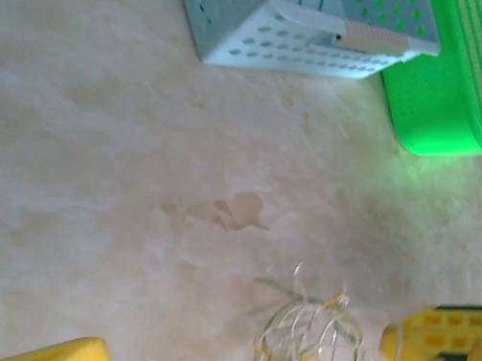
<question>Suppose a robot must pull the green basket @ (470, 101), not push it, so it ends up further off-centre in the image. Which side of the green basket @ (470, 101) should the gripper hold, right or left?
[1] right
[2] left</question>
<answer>1</answer>
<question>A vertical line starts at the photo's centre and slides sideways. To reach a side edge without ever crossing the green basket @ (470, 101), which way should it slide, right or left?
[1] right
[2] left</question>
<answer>2</answer>
